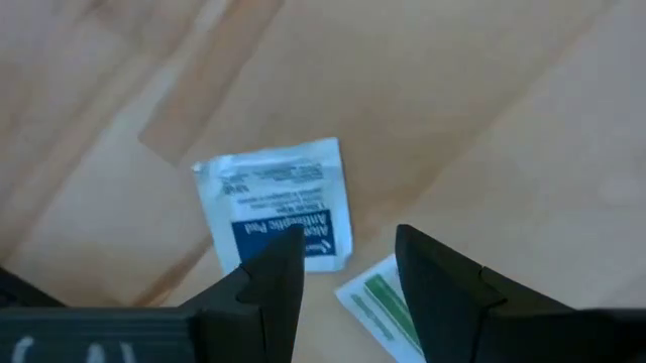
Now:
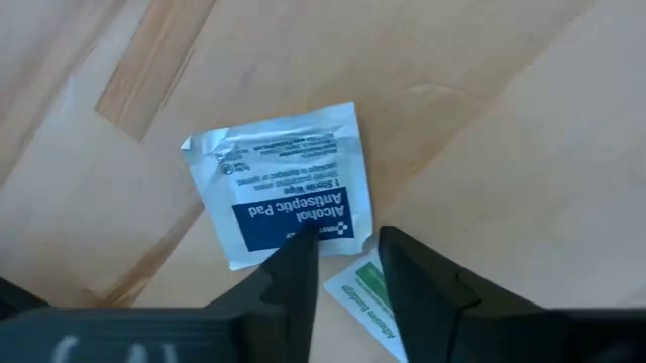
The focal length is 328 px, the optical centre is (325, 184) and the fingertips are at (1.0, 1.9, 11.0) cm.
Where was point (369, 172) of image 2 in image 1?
[350, 199]
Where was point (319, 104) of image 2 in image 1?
[310, 138]
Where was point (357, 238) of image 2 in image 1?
[339, 255]
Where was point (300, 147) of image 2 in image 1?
[292, 174]
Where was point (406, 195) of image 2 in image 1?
[386, 220]
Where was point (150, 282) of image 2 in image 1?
[172, 293]
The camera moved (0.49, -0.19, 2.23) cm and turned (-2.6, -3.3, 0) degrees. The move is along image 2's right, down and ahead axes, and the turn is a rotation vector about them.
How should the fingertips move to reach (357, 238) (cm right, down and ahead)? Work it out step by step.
In image 1: (339, 255)
Lens distortion: small
Corrected for the turn = (339, 255) rotated by (2.6, 3.3, 0) degrees = (358, 240)
Disparity in y = 240 - 238 = 2 px, too small to triangulate
Depth by eye ≈ 10.8 cm
Right of the camera = (x - centre x) × depth / focal length = (357 - 325) × 10.8 / 328 = 1.1 cm
Down from the camera = (y - centre y) × depth / focal length = (238 - 184) × 10.8 / 328 = 1.8 cm
From the fingertips = (right, down, depth) - fingertips = (1.1, 1.8, 10.8) - (1.0, 1.9, 11.0) = (0.1, -0.1, -0.2) cm
Between the fingers? yes
